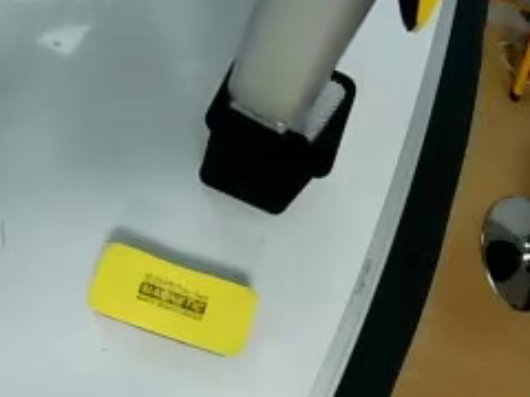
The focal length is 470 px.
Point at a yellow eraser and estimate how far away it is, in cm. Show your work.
Location: (204, 309)
Opposite edges: (95, 273), (247, 326)
Apparent size = √((247 − 95)² + (326 − 273)²) = 161 px
Physical size ≈ 10.8 cm
Depth = focal length × physical size ÷ apparent size = 470 × 10.8 ÷ 161 = 31.5 cm
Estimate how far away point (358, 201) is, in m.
0.375
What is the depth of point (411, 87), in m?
0.421
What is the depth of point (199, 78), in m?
0.384
